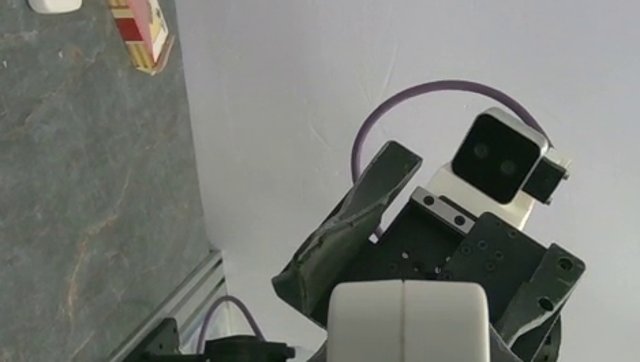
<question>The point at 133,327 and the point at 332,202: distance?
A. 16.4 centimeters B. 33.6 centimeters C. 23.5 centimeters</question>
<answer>B</answer>
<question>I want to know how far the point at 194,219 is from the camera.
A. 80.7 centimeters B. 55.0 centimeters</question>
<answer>A</answer>
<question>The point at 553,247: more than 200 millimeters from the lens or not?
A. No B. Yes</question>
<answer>B</answer>
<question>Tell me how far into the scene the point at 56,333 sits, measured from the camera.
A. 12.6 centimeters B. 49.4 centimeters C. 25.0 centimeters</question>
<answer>B</answer>
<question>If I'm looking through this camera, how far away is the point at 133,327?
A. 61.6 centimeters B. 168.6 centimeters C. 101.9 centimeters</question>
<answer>A</answer>
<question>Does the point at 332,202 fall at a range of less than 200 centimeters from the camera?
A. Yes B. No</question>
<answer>A</answer>
